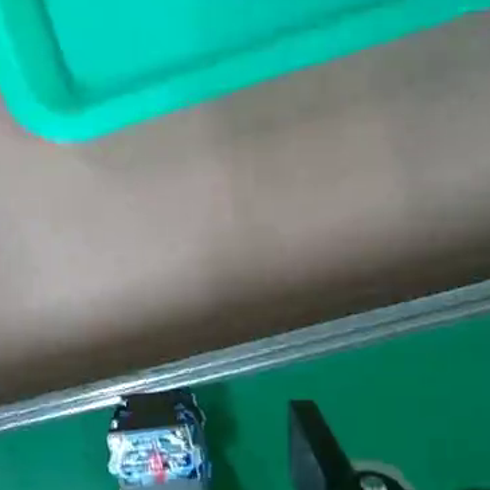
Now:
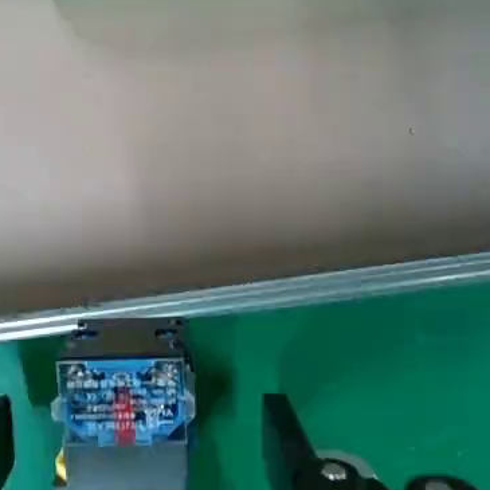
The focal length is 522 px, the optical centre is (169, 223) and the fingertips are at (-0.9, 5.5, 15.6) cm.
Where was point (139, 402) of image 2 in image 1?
[163, 457]
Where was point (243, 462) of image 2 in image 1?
[254, 478]
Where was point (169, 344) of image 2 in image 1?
[181, 413]
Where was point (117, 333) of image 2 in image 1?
[143, 409]
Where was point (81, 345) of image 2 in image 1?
[121, 421]
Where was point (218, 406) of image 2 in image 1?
[228, 441]
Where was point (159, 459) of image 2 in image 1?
out of view
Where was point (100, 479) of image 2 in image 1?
out of view
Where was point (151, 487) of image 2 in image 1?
out of view
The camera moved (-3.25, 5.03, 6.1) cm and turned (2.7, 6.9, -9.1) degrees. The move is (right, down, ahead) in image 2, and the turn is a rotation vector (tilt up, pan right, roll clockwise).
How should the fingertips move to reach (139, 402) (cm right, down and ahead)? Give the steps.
In image 1: (163, 457)
Lens distortion: small
Corrected for the turn = (163, 457) rotated by (-2.7, -6.9, 9.1) degrees = (59, 481)
Disparity in x = 59 - 139 = -80 px
Pixels from centre = 59 - 169 = -110 px
Depth = (focal length * move right - pixels from centre * move ahead) / disparity = (522 * (-3.25) - (-110) * 6.1) / (-80) = (-1696.5 - (-671)) / (-80) = -1025.5 / (-80) = 12.8 cm
Right of the camera = (x - centre x) * depth / focal length = (139 - 169) * 12.8 / 522 = -0.7 cm
Down from the camera = (y - centre y) * depth / focal length = (402 - 223) * 12.8 / 522 = 4.4 cm
From the fingertips = (right, down, depth) - fingertips = (-0.7, 4.4, 12.8) - (-0.9, 5.5, 15.6) = (0.2, -1.1, -2.8) cm
Is that point where the fingertips would close? maybe
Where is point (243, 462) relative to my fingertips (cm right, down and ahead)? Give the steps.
In image 1: (254, 478)
Lens distortion: small
Corrected for the turn = (254, 478) rotated by (-2.7, -6.9, 9.1) degrees = (148, 513)
Disparity in x = 148 - 243 = -95 px
Pixels from centre = 148 - 169 = -21 px
Depth = (focal length * move right - pixels from centre * move ahead) / disparity = (522 * (-3.25) - (-21) * 6.1) / (-95) = (-1696.5 - (-128.1)) / (-95) = -1568.4 / (-95) = 16.5 cm
Right of the camera = (x - centre x) * depth / focal length = (243 - 169) * 16.5 / 522 = 2.3 cm
Down from the camera = (y - centre y) * depth / focal length = (462 - 223) * 16.5 / 522 = 7.6 cm
From the fingertips = (right, down, depth) - fingertips = (2.3, 7.6, 16.5) - (-0.9, 5.5, 15.6) = (3.2, 2.1, 0.9) cm
Is that point where the fingertips would close? no
